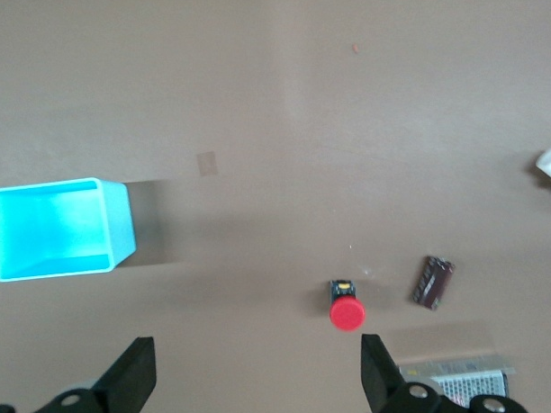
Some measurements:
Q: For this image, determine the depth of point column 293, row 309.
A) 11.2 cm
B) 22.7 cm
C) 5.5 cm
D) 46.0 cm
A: D
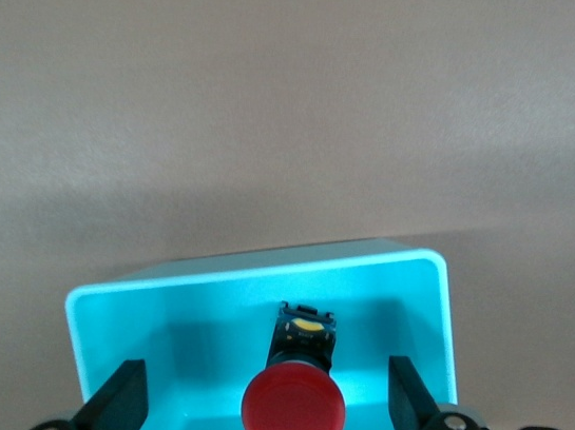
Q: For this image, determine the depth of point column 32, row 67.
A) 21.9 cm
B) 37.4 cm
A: A
